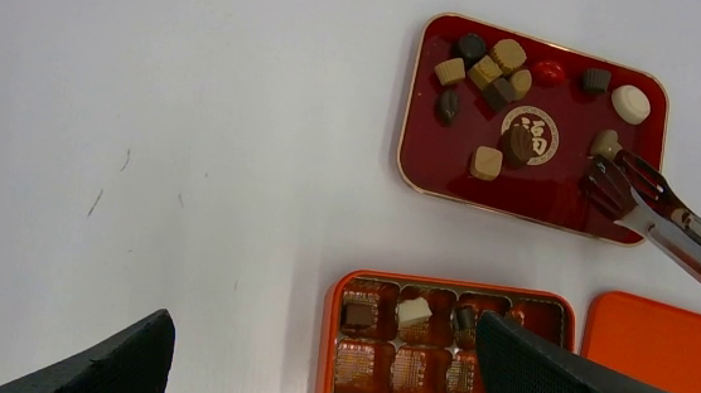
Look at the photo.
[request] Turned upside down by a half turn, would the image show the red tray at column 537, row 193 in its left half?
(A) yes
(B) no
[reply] (A)
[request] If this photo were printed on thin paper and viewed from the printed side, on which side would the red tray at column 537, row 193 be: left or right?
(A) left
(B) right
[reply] (B)
